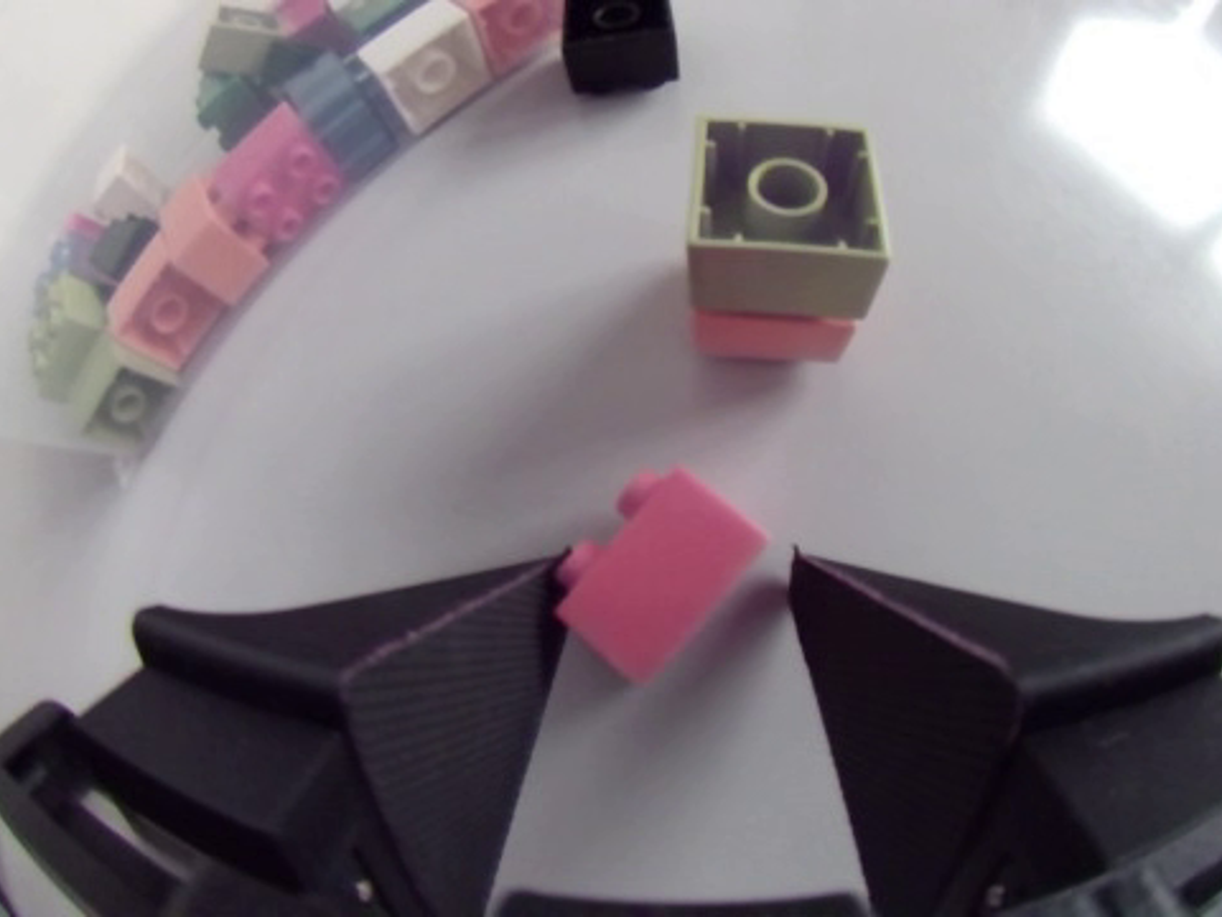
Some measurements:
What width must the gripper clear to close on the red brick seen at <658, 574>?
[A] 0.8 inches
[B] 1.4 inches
A
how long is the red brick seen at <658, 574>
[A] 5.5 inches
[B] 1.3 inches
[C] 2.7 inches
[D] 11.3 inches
B
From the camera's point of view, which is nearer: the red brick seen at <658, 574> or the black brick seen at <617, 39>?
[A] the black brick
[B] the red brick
B
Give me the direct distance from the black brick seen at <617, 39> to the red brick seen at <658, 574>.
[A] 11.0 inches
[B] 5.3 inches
B
